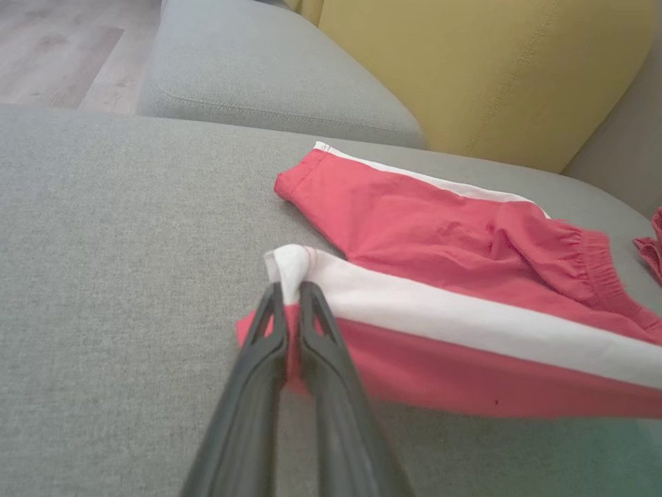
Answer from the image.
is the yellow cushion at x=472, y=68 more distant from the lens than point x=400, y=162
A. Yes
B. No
A.

